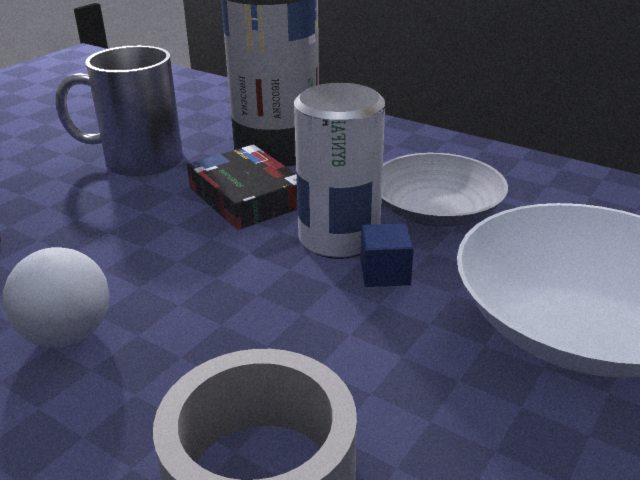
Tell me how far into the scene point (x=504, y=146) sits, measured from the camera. 71.4 cm
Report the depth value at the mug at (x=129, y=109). 63.2 cm
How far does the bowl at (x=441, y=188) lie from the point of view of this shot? 63.0 cm
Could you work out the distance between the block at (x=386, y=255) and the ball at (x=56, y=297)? 22.2 cm
